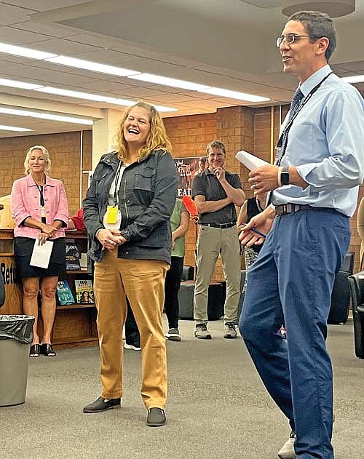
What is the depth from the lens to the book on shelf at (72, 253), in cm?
716.4
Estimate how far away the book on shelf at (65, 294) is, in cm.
707.0
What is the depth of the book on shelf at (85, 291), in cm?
726.2
